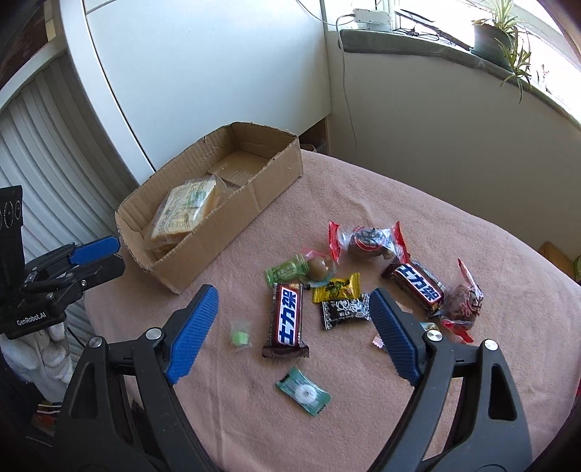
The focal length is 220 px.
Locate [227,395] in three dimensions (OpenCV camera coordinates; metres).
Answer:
(-0.060, 0.155, 0.160)

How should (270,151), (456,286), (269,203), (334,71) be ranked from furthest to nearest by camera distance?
(334,71) > (270,151) > (269,203) > (456,286)

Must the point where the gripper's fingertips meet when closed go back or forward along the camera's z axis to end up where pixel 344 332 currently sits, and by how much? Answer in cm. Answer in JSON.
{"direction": "forward", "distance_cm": 6.0}

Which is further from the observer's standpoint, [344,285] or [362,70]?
[362,70]

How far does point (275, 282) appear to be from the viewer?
0.231 m

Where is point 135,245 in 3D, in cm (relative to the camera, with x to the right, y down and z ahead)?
(-20.6, 2.3, 24.3)

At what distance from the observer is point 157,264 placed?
0.615ft

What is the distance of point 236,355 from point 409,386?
0.545 feet

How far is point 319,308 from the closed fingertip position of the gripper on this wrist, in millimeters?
93

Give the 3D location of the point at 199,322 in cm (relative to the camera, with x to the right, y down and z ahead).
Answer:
(-4.2, 4.2, 8.9)

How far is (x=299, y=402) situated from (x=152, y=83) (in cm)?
47.3

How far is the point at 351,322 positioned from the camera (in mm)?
194

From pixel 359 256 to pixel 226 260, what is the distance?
152mm

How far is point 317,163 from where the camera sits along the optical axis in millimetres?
340

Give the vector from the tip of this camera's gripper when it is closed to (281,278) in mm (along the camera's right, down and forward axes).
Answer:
(-12, 15, 98)

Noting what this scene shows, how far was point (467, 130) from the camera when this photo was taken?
0.433 m

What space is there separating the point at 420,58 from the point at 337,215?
0.534 m

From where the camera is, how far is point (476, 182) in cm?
50.4

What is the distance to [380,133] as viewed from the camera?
642 mm

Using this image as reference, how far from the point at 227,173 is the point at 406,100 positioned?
543 millimetres

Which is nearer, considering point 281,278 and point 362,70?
point 281,278

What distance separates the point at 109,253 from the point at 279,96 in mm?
530

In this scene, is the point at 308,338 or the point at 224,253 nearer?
the point at 308,338

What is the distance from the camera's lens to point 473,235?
0.719 feet

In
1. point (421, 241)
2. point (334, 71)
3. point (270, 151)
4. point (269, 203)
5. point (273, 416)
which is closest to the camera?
point (273, 416)

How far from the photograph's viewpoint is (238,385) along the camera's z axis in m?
0.166

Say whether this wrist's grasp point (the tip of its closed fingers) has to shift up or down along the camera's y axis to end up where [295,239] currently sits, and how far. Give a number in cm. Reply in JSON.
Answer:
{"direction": "up", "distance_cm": 2.5}
